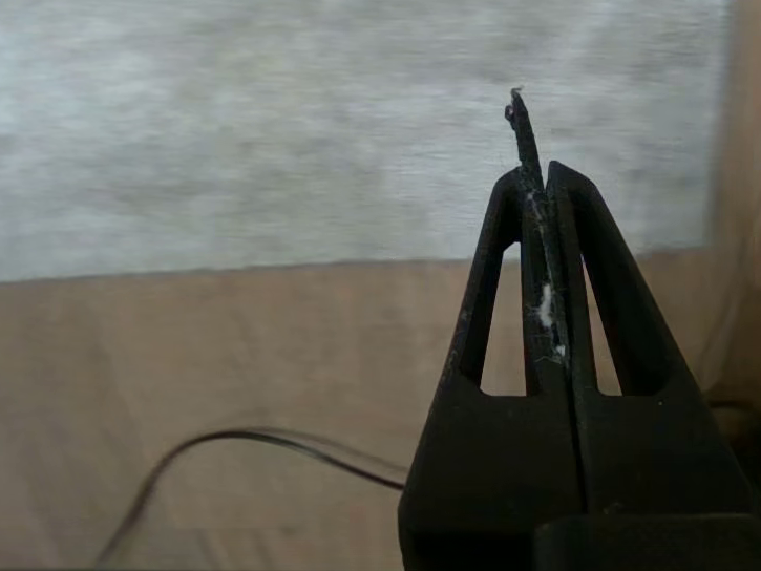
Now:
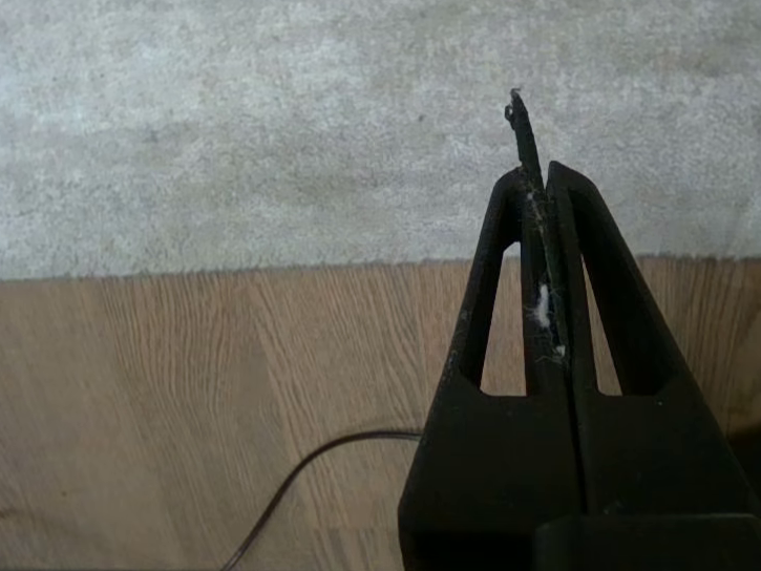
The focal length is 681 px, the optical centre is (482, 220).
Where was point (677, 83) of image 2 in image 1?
[467, 90]
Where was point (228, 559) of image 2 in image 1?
[97, 560]
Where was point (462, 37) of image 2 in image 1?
[253, 48]
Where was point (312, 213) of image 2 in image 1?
[133, 221]
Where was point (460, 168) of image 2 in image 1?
[267, 176]
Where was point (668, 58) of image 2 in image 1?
[455, 65]
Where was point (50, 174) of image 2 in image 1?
out of view
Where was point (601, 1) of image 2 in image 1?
[383, 11]
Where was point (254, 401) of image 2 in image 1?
[106, 404]
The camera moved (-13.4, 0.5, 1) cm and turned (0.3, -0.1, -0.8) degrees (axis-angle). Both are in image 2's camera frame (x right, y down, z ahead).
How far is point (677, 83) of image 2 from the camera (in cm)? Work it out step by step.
Match in image 1: (467, 90)
Lens distortion: small
Corrected for the turn = (467, 90) rotated by (-0.3, 0.1, 0.8) degrees = (470, 94)
Disparity in x = 470 − 677 = -207 px
Pixels from centre = 470 − 482 = -12 px
Depth = (focal length × move right − pixels from centre × move ahead) / disparity = (681 × (-13.4) − (-12) × 1) / (-207) = (-9125.4 − (-12)) / (-207) = -9113.4 / (-207) = 44.0 cm
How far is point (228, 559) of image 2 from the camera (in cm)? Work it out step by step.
Match in image 1: (97, 560)
Lens distortion: small
Corrected for the turn = (97, 560) rotated by (-0.3, 0.1, 0.8) degrees = (93, 559)
Disparity in x = 93 − 228 = -135 px
Pixels from centre = 93 − 482 = -389 px
Depth = (focal length × move right − pixels from centre × move ahead) / disparity = (681 × (-13.4) − (-389) × 1) / (-135) = (-9125.4 − (-389)) / (-135) = -8736.4 / (-135) = 64.7 cm
